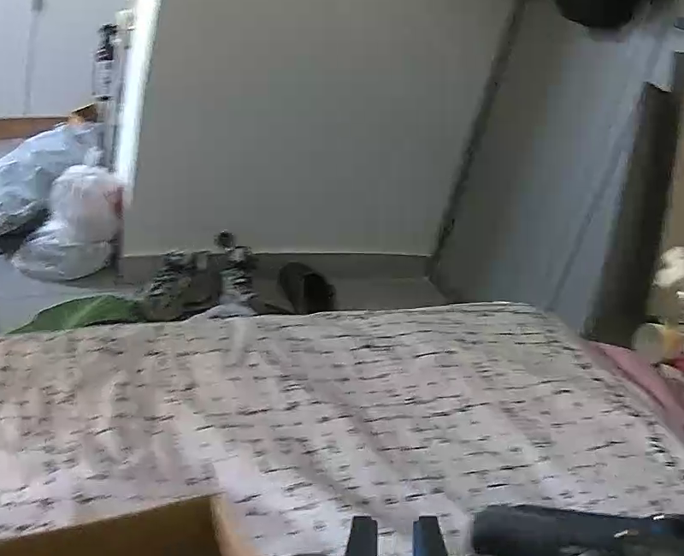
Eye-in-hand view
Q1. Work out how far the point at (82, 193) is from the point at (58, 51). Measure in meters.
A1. Roughly 1.204 meters.

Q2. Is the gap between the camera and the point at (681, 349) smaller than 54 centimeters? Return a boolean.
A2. false

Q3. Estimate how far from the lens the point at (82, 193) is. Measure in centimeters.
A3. It's about 148.5 centimeters away.

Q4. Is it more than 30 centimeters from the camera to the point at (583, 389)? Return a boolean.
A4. true

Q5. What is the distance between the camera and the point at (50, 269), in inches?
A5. Its depth is about 59.0 inches.

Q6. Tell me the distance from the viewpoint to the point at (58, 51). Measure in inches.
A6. Close to 90.6 inches.

